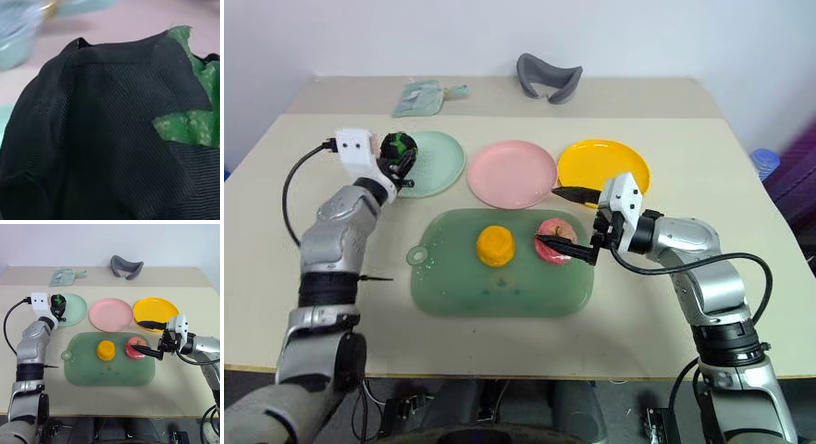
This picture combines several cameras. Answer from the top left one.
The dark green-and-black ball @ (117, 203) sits 6.1 cm from the camera.
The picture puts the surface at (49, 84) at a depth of 7.2 cm.
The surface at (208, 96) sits 7.1 cm from the camera.
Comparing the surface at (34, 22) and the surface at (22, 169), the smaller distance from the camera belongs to the surface at (22, 169).
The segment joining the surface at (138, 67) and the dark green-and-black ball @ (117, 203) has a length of 2.2 cm.
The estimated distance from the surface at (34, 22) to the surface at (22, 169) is 32.3 cm.
